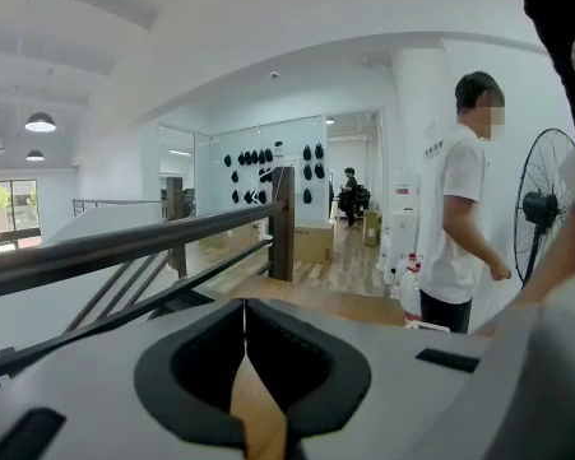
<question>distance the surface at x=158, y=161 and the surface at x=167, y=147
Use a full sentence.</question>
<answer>The surface at x=167, y=147 lies at a distance from the surface at x=158, y=161 of about 3.2 feet.</answer>
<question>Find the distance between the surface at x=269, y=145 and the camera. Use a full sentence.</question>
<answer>From the look of it, the surface at x=269, y=145 is 10.7 feet from the camera.</answer>
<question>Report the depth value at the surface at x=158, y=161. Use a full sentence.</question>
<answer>The surface at x=158, y=161 sits 8.4 feet from the camera.</answer>
